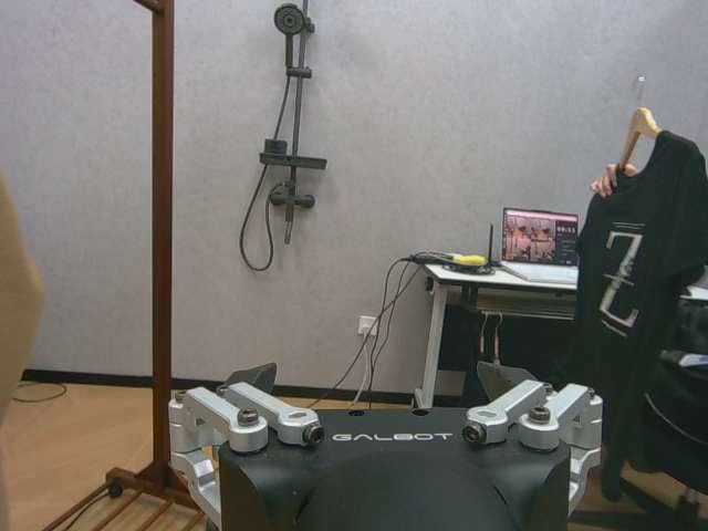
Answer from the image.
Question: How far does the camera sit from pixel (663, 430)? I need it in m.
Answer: roughly 1.000 m

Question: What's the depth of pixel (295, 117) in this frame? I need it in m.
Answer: roughly 1.555 m

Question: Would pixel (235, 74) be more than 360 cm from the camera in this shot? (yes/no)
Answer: no

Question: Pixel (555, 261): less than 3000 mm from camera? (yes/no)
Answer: yes

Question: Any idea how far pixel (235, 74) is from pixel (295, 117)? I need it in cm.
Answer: roughly 29.5 cm

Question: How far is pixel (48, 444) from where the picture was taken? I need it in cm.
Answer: roughly 134.3 cm

